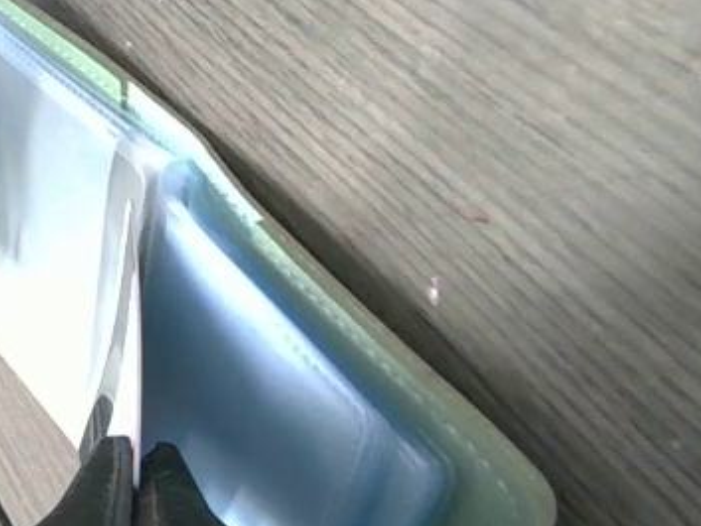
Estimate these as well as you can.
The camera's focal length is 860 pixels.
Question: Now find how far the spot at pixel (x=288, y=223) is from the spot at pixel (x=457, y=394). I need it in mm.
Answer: 37 millimeters

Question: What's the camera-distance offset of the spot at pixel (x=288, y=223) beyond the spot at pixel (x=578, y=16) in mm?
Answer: 40 millimeters

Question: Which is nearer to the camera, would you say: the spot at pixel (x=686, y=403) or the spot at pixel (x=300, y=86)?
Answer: The spot at pixel (x=686, y=403)

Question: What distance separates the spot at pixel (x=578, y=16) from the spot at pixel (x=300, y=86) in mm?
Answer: 43 millimeters

